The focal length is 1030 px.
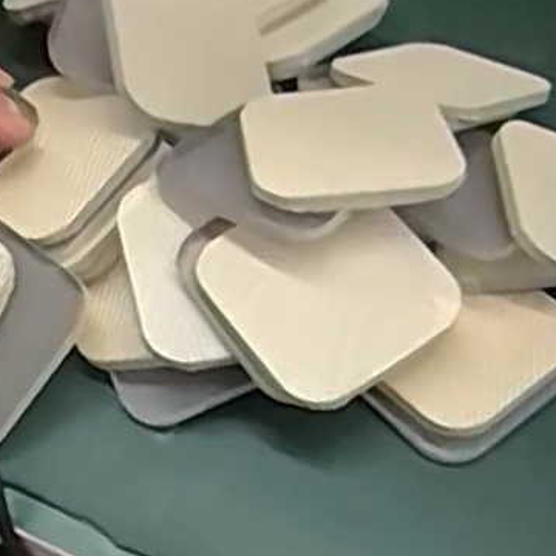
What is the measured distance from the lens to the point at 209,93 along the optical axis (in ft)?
1.291

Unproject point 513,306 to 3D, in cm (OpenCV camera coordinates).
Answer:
(7.6, 0.9, 33.7)

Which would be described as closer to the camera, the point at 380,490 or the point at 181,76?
the point at 380,490

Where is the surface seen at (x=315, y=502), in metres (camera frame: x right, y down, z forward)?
(0.011, 0.067, 0.305)

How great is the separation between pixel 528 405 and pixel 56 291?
153 mm

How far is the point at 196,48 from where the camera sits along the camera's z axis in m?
0.393

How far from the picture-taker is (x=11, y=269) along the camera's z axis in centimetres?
33.0

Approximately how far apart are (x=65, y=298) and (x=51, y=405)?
35mm

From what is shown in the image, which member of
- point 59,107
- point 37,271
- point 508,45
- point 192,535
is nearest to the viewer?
point 192,535

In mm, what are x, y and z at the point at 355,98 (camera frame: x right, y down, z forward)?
(27, -62, 363)

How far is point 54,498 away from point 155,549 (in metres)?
0.035

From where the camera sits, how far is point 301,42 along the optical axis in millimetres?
392

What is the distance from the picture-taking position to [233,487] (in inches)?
12.13

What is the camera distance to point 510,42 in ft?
1.379

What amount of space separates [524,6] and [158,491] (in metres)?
0.259

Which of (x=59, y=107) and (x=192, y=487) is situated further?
(x=59, y=107)

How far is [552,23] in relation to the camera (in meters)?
0.432

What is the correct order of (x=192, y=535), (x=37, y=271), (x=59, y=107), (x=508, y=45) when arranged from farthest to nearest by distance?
(x=508, y=45)
(x=59, y=107)
(x=37, y=271)
(x=192, y=535)

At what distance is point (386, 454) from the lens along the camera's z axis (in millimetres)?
314

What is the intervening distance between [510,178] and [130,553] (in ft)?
0.550

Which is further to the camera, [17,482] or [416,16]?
[416,16]

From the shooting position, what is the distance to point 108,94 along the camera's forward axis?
36.4 cm

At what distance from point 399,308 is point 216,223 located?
2.41 inches
